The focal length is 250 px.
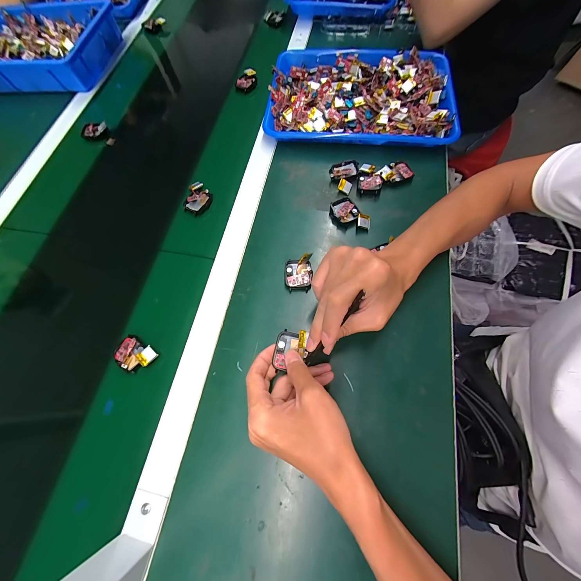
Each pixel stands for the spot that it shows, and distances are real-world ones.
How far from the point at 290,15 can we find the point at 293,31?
0.028 m

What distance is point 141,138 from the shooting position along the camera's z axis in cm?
120.3

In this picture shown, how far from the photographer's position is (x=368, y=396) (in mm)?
299

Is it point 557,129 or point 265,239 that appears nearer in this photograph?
point 265,239

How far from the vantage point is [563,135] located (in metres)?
1.276

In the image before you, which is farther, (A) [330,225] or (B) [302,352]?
(A) [330,225]

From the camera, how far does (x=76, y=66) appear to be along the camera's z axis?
519mm

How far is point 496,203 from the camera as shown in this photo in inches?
12.82

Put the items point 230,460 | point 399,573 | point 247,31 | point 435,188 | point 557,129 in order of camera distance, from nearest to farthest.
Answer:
point 399,573 → point 230,460 → point 435,188 → point 247,31 → point 557,129

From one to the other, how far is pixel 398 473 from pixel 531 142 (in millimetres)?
1828

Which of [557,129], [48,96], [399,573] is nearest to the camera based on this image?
[399,573]

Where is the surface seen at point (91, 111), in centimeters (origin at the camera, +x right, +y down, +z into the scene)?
(-45.8, -41.1, 57.5)

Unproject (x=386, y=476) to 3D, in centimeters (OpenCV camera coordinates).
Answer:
(10.2, 19.8, 26.6)

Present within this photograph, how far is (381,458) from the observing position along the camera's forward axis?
27.4 cm

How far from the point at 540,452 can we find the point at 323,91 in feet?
2.019

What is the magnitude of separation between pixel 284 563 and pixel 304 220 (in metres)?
0.411

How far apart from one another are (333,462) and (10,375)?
862 millimetres

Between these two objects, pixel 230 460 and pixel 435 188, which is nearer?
pixel 230 460

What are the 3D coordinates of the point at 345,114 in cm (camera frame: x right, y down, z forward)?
(9.6, -30.7, 43.8)

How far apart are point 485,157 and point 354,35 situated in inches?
21.88

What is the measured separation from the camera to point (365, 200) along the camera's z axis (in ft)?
1.327

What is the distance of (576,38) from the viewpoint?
136.1 cm

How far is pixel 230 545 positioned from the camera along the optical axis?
0.255 meters
